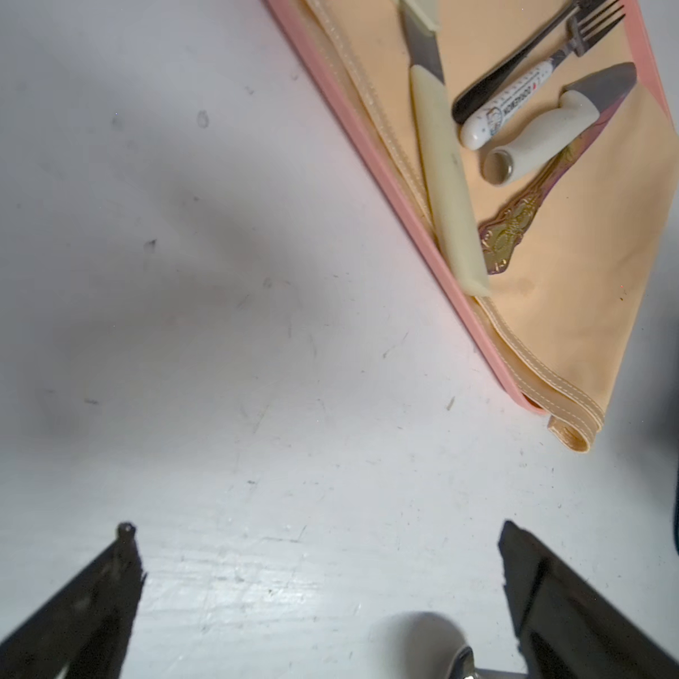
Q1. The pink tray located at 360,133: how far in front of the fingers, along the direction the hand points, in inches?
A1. 5 in forward.

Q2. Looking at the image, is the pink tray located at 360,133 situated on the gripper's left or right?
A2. The pink tray located at 360,133? right.

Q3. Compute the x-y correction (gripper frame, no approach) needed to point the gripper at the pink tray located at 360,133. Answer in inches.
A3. It's 1 in right and 3 in up in the gripper's frame.

